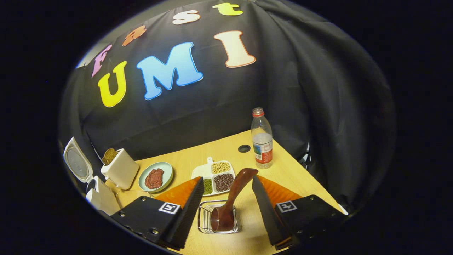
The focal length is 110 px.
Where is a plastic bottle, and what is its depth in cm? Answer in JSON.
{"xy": [262, 131], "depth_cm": 28.3}
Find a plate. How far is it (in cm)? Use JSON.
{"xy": [162, 165], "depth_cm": 45.4}
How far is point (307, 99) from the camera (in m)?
0.50
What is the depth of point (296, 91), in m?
0.52
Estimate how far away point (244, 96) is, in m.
0.58
